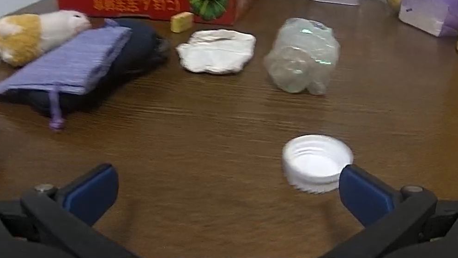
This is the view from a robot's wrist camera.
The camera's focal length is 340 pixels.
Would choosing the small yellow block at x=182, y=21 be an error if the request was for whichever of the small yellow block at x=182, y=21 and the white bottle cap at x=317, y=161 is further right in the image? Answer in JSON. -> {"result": "yes"}
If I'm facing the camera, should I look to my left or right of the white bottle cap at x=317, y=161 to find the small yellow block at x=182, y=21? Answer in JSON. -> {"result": "right"}
